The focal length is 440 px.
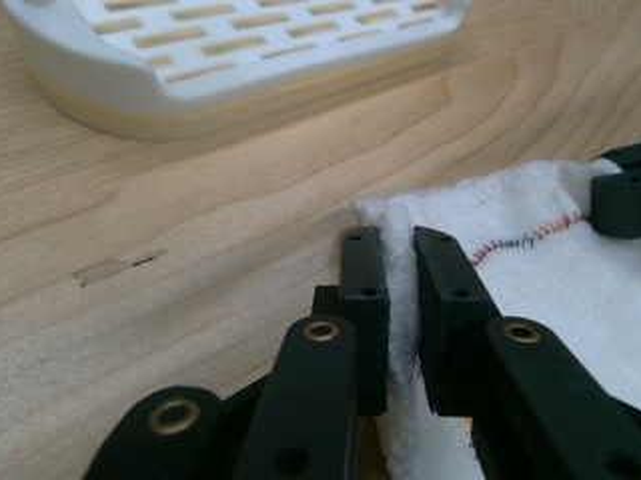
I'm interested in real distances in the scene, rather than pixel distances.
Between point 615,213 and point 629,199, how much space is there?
0.010 metres

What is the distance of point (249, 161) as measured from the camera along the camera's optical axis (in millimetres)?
136

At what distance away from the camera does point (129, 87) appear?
116mm

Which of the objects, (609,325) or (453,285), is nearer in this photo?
(453,285)

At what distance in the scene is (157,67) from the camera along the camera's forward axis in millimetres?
125

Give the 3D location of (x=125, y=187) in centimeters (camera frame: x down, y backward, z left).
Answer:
(-1.4, -12.2, 5.3)

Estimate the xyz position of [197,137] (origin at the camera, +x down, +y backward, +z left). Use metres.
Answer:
(-0.031, -0.135, 0.037)

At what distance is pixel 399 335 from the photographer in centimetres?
8.5

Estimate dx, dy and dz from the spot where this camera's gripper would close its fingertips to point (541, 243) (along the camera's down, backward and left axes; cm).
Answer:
(-0.7, -0.3, -4.3)

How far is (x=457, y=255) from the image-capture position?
85 millimetres

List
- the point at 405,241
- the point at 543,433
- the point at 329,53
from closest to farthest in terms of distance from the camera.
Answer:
1. the point at 543,433
2. the point at 405,241
3. the point at 329,53

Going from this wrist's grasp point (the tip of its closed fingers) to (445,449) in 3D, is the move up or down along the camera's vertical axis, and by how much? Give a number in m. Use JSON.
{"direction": "down", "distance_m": 0.032}

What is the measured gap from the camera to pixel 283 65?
0.456 feet

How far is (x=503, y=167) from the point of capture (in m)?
0.161

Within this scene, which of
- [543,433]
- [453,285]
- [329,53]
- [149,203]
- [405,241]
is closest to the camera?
[543,433]

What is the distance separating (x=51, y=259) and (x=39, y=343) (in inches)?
0.82

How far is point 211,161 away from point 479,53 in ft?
0.471

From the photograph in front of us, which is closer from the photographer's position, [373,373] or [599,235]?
[373,373]

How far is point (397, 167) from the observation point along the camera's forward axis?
14.9 centimetres

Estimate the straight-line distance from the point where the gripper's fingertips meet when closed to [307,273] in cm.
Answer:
2.3

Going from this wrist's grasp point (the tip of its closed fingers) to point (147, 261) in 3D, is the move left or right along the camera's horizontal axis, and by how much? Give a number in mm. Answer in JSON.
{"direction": "left", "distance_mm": 61}

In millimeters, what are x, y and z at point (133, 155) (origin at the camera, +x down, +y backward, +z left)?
(-24, -128, 53)

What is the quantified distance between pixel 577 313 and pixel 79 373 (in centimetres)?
11.8

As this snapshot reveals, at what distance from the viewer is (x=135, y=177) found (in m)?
0.125

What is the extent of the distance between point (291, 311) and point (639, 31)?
0.302 m

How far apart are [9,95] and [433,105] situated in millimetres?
141

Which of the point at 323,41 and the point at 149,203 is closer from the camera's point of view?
the point at 149,203
